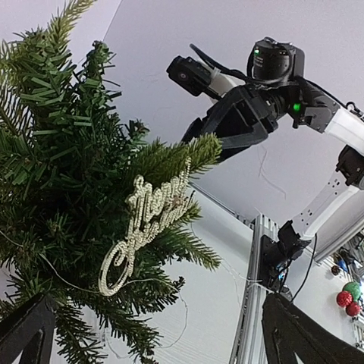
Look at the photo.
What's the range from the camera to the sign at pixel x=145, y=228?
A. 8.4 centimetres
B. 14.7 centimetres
B
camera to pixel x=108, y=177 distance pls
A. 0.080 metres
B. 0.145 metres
B
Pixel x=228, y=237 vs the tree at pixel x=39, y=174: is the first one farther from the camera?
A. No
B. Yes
B
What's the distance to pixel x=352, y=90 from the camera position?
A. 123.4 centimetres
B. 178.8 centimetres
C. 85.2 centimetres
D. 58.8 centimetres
D
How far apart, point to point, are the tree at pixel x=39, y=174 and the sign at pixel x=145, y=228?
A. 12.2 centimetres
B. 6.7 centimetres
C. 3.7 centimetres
B
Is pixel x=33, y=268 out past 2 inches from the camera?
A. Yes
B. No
A
